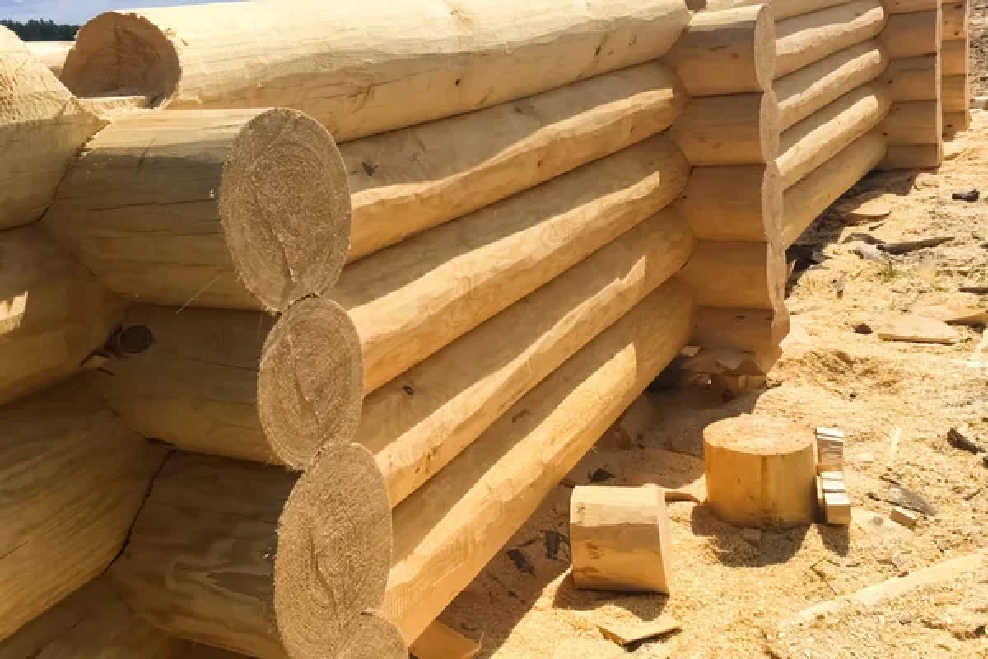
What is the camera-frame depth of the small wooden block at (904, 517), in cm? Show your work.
Edges: (890, 511), (917, 523)
Real size across the view ≈ 12.8 cm
Size in pixels = √((917 − 890)² + (523 − 511)²) = 30 px
Focal length ≈ 970 px
Depth = focal length × real size ÷ size in pixels = 970 × 12.8 ÷ 30 = 413.9 cm
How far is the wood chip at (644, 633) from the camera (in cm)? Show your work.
Edges: (602, 635), (680, 628)
Real size across the view ≈ 28.7 cm
Size in pixels = √((680 − 602)² + (635 − 628)²) = 78 px
Depth = focal length × real size ÷ size in pixels = 970 × 28.7 ÷ 78 = 356.9 cm
